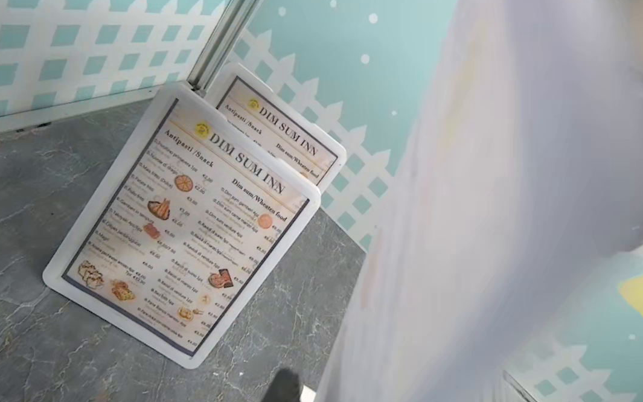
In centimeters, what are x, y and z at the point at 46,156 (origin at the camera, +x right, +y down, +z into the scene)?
(-31.7, -5.2, 48.6)

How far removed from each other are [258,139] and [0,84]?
30.0 centimetres

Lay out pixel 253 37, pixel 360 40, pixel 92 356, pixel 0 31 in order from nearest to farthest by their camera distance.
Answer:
pixel 92 356, pixel 0 31, pixel 360 40, pixel 253 37

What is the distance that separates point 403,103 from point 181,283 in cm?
46.3

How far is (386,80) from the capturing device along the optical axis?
0.687 meters

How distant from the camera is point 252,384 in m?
0.472

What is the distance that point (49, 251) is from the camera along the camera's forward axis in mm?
425

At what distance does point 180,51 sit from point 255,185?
0.444 m

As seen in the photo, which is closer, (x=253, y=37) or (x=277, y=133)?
(x=277, y=133)

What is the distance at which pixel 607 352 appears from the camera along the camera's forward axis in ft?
2.351

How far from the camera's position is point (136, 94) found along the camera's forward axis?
67.1 cm

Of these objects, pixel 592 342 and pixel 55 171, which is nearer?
pixel 55 171

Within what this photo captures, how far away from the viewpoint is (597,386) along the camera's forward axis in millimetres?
746

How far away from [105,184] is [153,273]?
89 millimetres

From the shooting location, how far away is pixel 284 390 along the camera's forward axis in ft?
0.283

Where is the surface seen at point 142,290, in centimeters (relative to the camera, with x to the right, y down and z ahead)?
(-16.9, 7.7, 40.7)

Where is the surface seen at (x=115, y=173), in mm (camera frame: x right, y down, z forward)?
(-181, -25, 370)

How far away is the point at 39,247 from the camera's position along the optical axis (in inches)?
16.59

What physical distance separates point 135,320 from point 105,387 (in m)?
0.056

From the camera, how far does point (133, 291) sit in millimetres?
407

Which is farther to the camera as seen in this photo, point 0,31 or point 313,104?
point 313,104

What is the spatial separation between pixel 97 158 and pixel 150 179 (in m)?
0.205

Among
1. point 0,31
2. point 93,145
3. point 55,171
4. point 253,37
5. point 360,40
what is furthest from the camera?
point 253,37
